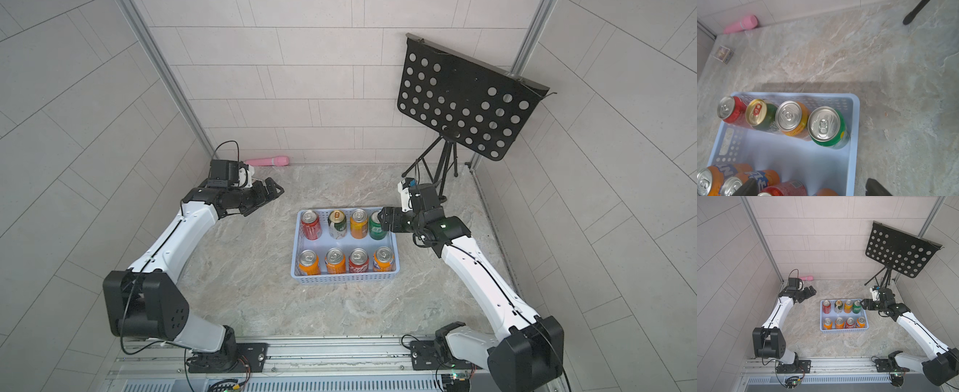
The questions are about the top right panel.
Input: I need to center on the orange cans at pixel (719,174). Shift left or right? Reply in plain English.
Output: To center on the orange cans at pixel (719,174), the arm must translate left.
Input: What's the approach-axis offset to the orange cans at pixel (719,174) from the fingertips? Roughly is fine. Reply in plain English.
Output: Counting only the direction the gripper points, the orange cans at pixel (719,174) is ahead of the jaw tips by 5 inches.
